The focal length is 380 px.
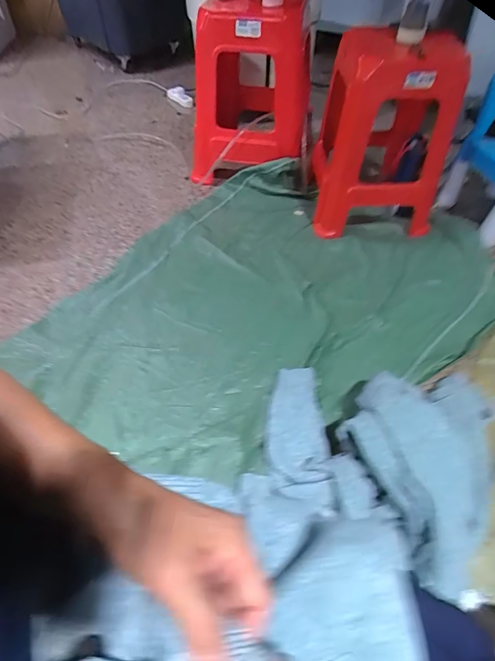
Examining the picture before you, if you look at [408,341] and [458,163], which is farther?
[458,163]

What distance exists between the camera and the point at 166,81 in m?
1.811

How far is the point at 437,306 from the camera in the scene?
987 mm

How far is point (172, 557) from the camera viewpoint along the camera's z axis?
0.215 metres

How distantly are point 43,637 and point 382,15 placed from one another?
2.211 m

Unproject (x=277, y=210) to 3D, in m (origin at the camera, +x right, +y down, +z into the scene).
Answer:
(0.098, -0.390, 1.249)

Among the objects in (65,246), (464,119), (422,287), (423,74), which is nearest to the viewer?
(423,74)

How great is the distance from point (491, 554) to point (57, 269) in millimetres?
1211

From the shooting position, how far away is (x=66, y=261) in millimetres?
1130

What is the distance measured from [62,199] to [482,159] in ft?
4.230

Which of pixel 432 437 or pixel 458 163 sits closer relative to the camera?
pixel 432 437

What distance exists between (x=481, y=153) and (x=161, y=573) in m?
1.267

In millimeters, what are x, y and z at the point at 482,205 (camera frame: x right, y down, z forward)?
(693, -367, 1129)

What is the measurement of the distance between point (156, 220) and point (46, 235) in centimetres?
34.2

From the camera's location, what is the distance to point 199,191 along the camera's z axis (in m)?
1.312

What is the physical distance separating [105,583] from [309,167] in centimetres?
119.5

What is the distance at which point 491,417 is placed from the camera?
801mm

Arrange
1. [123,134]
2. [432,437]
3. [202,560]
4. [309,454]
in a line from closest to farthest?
1. [202,560]
2. [432,437]
3. [309,454]
4. [123,134]

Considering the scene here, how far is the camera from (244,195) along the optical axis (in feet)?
4.164

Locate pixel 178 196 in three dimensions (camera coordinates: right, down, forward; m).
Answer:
(-0.238, -0.462, 1.322)

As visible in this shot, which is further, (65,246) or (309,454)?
(65,246)

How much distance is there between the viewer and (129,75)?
1.778 metres

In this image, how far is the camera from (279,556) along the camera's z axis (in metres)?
0.330
